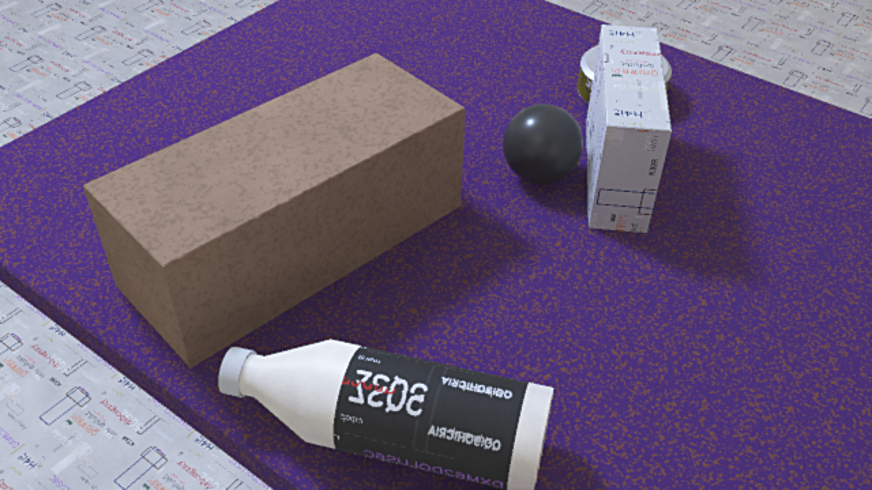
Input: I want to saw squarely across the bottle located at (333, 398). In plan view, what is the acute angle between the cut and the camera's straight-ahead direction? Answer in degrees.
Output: Around 15°.
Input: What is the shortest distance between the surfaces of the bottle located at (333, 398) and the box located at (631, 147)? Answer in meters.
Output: Around 0.201 m.
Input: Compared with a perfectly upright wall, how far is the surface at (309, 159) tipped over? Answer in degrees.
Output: Around 90°.
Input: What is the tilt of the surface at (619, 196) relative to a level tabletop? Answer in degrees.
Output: Around 90°.
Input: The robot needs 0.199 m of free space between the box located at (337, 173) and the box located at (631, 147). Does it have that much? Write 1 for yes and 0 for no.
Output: 0
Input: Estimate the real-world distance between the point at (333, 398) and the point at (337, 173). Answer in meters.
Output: Around 0.164 m.
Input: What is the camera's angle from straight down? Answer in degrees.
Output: Around 47°.
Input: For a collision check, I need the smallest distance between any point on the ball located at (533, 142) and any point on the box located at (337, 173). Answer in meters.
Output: Around 0.047 m.
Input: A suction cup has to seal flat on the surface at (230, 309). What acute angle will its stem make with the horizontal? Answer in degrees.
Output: Around 0°.
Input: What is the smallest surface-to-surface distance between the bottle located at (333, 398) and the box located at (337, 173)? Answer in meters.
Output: Around 0.035 m.
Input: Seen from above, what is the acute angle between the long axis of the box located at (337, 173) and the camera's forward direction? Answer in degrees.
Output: Around 46°.
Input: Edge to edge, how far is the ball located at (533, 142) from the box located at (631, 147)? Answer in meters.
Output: Around 0.008 m.
